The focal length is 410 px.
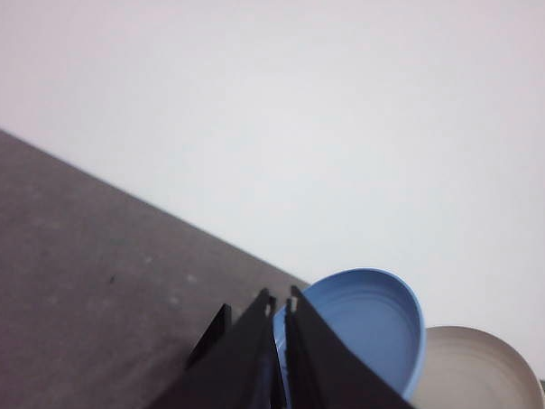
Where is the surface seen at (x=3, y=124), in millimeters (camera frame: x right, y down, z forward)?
(-443, -133, 686)

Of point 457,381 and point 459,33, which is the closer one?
point 457,381

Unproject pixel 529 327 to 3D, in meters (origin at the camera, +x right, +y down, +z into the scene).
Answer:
(0.579, 0.277, 0.920)

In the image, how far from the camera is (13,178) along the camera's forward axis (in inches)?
22.31

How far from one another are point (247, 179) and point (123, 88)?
0.258 metres

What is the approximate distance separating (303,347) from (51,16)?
73.1cm

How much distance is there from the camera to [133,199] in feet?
2.393

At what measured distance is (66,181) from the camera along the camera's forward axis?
648mm

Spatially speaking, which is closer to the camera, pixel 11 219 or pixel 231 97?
pixel 11 219

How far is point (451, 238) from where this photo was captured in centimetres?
83.3

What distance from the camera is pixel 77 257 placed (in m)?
0.485

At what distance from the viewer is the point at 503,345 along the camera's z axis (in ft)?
1.369

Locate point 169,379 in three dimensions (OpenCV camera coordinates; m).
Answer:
(-0.098, 0.166, 0.395)

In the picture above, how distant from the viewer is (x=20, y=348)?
33.5cm

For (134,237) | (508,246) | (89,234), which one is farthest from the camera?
(508,246)

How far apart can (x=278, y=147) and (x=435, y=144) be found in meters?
0.299

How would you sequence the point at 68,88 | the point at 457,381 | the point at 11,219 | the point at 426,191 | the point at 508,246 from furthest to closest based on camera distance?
the point at 508,246
the point at 426,191
the point at 68,88
the point at 11,219
the point at 457,381

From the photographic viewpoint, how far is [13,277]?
1.316 ft

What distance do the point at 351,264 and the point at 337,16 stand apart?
0.462 metres

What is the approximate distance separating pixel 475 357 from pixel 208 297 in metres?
0.335

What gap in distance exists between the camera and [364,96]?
2.401ft

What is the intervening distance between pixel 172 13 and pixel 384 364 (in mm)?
599

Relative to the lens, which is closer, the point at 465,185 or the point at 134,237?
the point at 134,237
